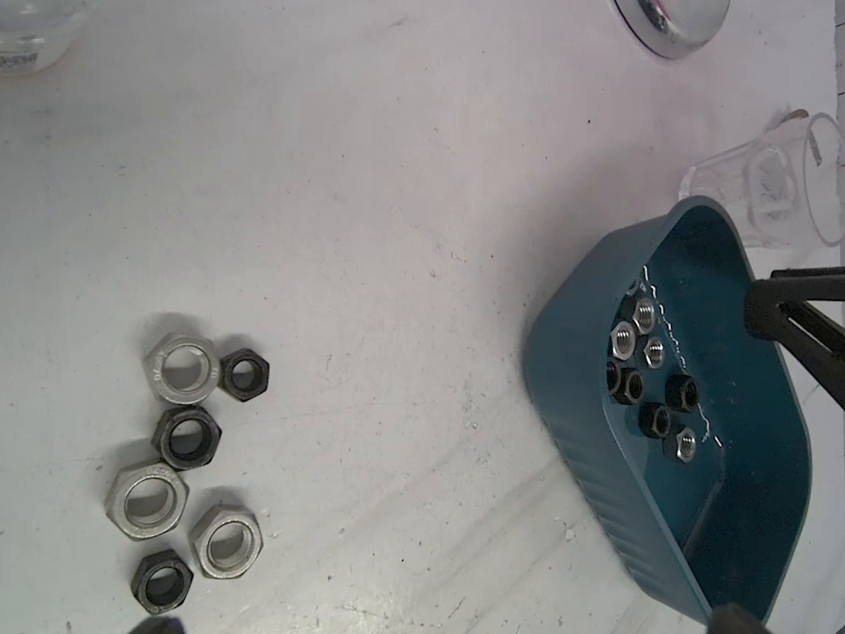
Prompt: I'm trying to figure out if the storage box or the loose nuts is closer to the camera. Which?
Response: the loose nuts

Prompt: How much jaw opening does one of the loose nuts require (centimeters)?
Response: 2.6 cm

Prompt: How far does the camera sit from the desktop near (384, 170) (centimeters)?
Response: 26.6 cm

